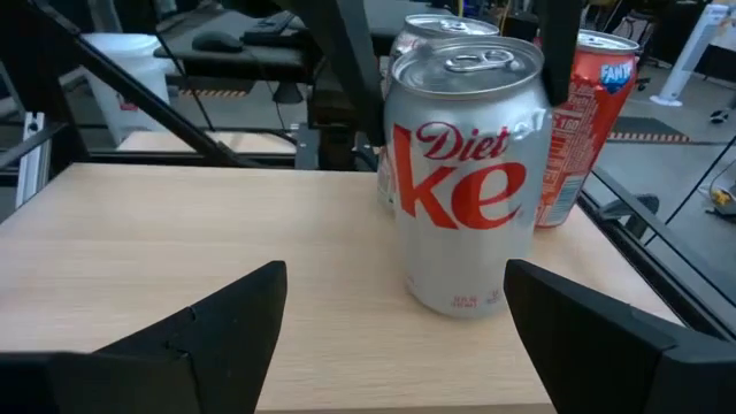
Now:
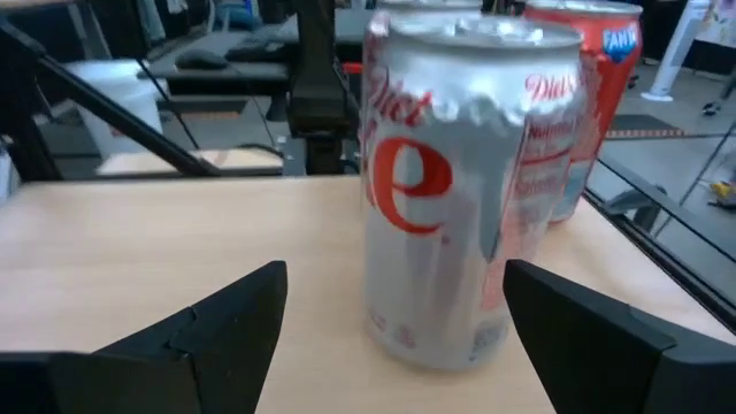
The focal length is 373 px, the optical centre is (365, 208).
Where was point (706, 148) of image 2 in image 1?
[708, 156]
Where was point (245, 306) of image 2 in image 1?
on the gripper
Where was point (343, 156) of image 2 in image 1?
[354, 148]
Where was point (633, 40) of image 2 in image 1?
[627, 74]
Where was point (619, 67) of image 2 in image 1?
[613, 96]
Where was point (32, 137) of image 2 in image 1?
[63, 116]
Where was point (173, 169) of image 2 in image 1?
[192, 150]
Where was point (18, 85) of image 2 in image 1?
[54, 64]
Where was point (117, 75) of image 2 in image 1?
[130, 48]
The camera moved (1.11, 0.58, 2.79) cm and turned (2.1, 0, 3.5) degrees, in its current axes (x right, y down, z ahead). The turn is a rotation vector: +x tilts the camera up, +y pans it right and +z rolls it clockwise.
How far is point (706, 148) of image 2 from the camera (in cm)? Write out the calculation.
In image 1: (708, 156)
Lens distortion: small
Without the rotation = (708, 156) rotated by (-2.1, 0, -3.5) degrees = (703, 149)
Disparity in x = 703 − 706 = -3 px, too small to triangulate
Depth ≈ 278.2 cm
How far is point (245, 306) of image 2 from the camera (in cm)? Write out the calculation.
In image 1: it moves with the camera, so can't triangulate
Depth ≈ 7.7 cm
